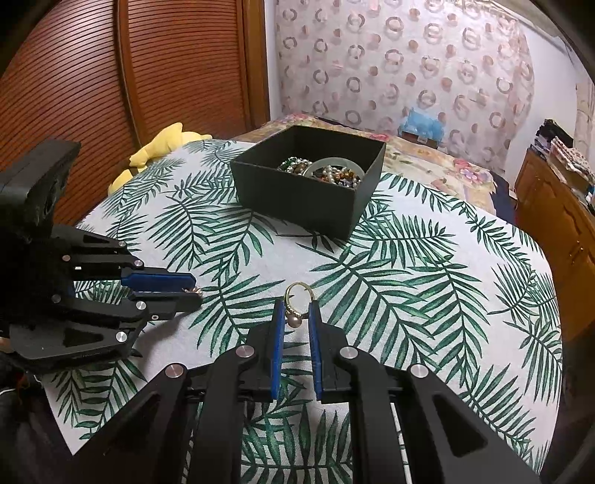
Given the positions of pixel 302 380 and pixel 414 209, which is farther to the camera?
pixel 414 209

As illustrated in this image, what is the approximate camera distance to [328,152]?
277 millimetres

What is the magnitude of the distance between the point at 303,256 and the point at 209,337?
10.2cm

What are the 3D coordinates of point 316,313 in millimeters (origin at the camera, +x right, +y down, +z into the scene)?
(10, 30, 109)

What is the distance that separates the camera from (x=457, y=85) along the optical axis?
3.603 ft

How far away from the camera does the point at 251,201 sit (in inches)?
9.26

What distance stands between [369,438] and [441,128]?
2087mm

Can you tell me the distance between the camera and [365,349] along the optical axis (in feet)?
0.458

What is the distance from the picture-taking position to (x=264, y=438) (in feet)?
0.336

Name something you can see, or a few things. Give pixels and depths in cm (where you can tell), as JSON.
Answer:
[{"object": "pearl", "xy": [295, 306]}, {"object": "yellow plush toy", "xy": [163, 145], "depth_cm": 58.3}, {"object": "floral bedspread", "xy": [439, 167], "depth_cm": 94.3}, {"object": "ornament", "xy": [191, 289]}]

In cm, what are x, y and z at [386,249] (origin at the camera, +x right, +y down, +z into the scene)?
(8.3, -0.2, 19.9)

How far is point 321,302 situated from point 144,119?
102.8 centimetres

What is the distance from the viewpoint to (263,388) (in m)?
0.066

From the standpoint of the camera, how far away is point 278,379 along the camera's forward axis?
0.238 ft

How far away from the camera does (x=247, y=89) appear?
1.114m

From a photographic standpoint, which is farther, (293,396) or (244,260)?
(244,260)

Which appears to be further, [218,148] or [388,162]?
[388,162]

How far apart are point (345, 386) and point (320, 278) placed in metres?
0.117
